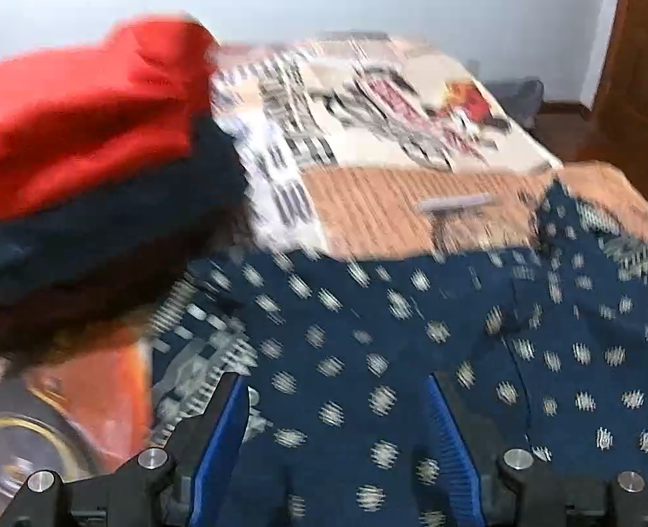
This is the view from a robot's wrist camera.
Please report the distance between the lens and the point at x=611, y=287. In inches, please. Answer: Roughly 9.0 inches.
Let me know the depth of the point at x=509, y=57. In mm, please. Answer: Roughly 1559 millimetres.
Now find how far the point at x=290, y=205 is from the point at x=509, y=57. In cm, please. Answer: Roughly 175.9 centimetres.
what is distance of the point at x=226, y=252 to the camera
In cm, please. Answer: Roughly 29.2 centimetres.
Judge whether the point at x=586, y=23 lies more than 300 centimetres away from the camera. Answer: No.
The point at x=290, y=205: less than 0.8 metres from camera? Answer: Yes.
